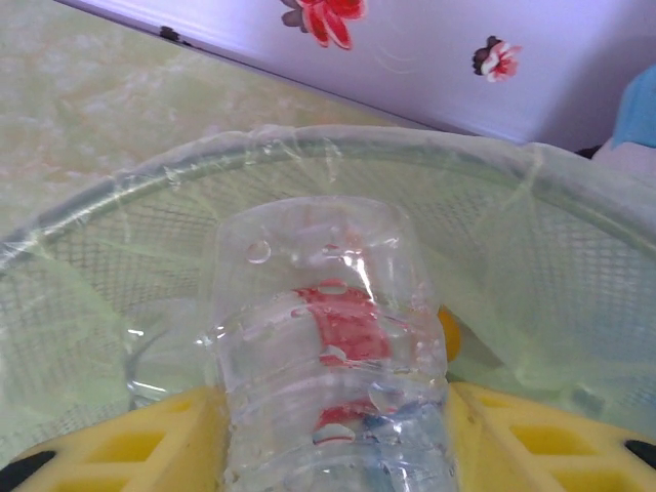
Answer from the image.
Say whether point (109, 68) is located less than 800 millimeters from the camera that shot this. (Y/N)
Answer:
Y
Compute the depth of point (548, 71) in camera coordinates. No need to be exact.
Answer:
319 millimeters
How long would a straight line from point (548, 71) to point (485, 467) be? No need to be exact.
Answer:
346 millimeters
